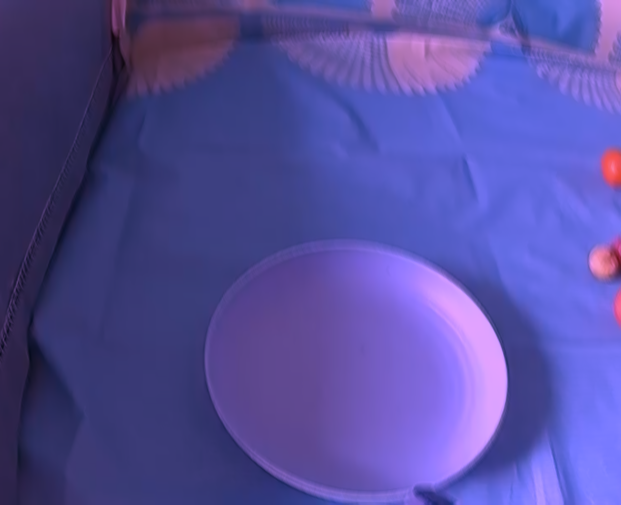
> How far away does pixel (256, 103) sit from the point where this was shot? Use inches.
24.7 inches from the camera.
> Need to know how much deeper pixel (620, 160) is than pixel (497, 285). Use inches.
The gap is 3.2 inches.
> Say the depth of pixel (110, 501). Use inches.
Around 12.9 inches.
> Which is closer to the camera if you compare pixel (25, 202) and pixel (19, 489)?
Going with pixel (19, 489).
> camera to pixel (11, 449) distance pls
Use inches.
13.0 inches, roughly.
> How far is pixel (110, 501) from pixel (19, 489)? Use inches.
Approximately 2.3 inches.
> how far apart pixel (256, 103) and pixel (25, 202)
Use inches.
It's about 11.1 inches.
